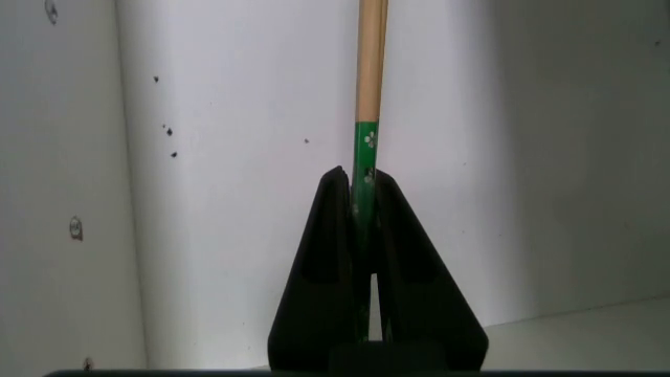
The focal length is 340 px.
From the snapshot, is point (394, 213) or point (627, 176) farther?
point (627, 176)

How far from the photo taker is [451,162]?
9.26 inches

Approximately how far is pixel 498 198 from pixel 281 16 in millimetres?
197

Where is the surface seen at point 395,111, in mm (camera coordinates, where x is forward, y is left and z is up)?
(234, -44, 54)

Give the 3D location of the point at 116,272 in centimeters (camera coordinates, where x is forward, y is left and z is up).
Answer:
(18.6, 11.8, -4.6)

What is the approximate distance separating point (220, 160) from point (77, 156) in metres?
0.08

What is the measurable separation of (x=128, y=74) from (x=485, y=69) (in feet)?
0.81

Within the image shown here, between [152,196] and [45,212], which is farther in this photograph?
[152,196]

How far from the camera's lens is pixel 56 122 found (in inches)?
5.82

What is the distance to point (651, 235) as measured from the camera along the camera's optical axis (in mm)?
245

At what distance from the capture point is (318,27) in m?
0.23

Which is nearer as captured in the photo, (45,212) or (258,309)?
(45,212)

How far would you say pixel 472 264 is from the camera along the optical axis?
9.08 inches

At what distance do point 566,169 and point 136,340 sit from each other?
0.31 metres

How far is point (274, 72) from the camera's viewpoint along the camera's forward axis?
0.23 metres

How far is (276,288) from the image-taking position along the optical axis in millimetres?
219

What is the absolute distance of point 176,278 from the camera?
0.712 ft
